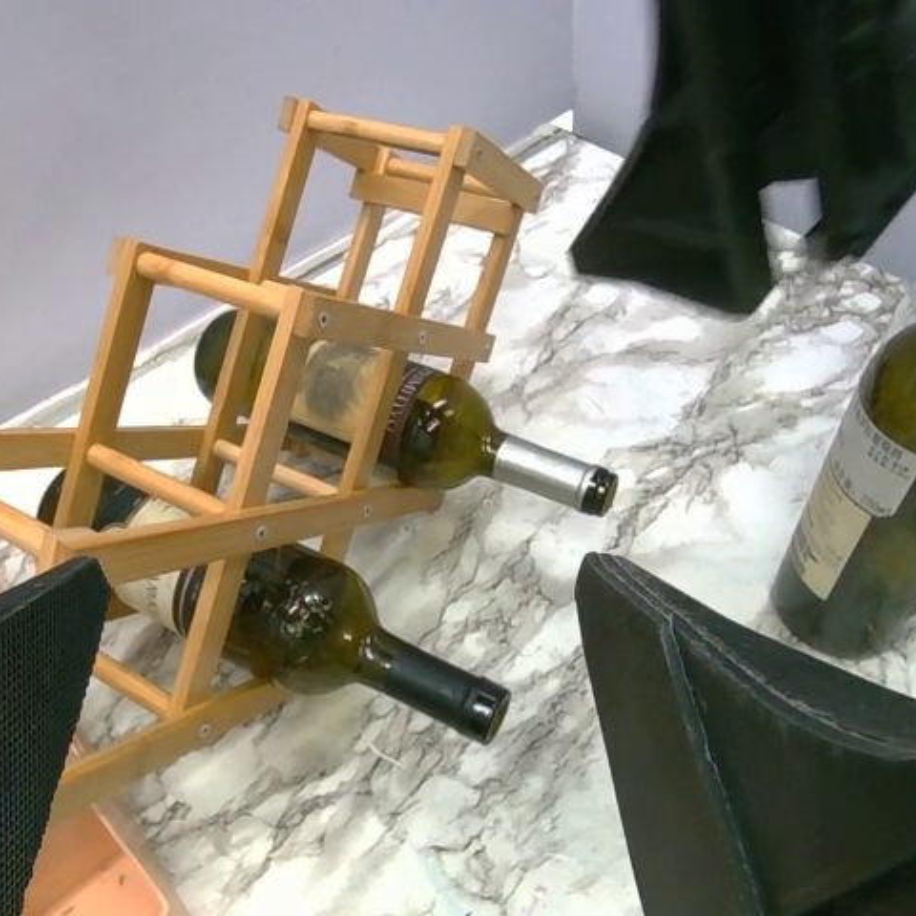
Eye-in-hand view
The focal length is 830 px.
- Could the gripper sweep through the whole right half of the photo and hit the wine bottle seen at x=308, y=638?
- No
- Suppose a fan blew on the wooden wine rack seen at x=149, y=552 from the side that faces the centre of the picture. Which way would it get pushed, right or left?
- Left
